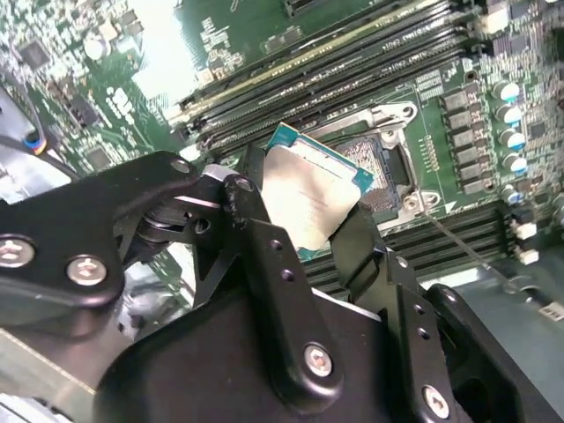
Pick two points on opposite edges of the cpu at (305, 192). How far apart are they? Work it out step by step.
Real span ≈ 4.2 cm
Edge pixels: (264, 166), (344, 218)
Apparent span = sqrt((344 - 264)^2 + (218 - 166)^2) = 95 px
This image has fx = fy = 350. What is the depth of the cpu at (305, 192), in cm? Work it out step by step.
Depth = focal length * real span / apparent span = 350 * 4.2 / 95 = 15.5 cm
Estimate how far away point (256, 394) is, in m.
0.060
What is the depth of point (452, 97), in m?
0.168
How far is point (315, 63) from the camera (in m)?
0.168
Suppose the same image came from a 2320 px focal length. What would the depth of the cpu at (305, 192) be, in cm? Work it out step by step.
Depth = focal length * real span / apparent span = 2320 * 4.2 / 95 = 102.6 cm
